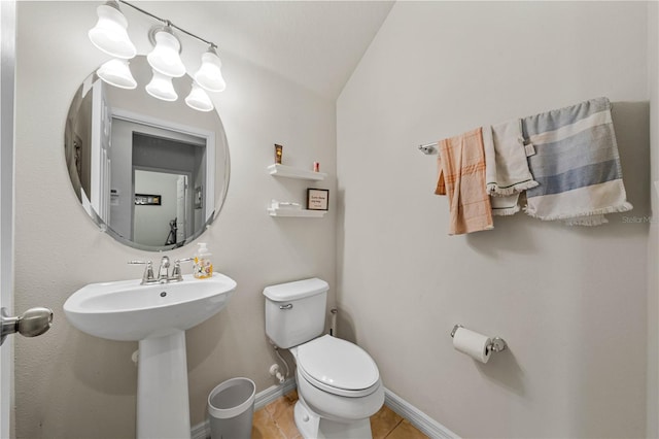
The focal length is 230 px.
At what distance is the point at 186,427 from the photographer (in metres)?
0.96

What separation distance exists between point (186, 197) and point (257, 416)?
130 centimetres

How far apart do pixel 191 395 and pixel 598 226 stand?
1894 millimetres

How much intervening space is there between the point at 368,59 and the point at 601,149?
1333mm

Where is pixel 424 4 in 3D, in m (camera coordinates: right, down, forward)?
(0.52, -1.17, 1.28)

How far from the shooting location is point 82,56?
37.7 inches

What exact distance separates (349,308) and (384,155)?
1.10 meters

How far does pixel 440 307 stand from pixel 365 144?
1085 mm

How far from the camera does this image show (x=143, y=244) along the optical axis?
1090 millimetres

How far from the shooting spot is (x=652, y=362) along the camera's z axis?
27.8 inches

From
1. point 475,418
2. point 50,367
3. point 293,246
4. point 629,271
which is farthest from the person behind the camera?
point 293,246

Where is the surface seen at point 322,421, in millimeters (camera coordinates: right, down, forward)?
(-33, 992, 1150)

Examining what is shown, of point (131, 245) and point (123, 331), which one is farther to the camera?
point (131, 245)

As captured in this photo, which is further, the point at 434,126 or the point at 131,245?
the point at 434,126

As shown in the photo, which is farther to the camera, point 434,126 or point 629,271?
point 434,126

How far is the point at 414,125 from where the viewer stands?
4.35 ft

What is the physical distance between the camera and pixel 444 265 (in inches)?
47.3

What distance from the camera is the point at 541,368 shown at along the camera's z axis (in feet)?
3.04

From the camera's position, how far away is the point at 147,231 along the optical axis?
1111mm

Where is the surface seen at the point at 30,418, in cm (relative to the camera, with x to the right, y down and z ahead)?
(-111, 74, 87)

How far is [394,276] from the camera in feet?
4.66

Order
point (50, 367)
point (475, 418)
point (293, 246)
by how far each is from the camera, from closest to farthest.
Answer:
point (50, 367) < point (475, 418) < point (293, 246)

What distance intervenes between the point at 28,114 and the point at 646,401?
91.7 inches
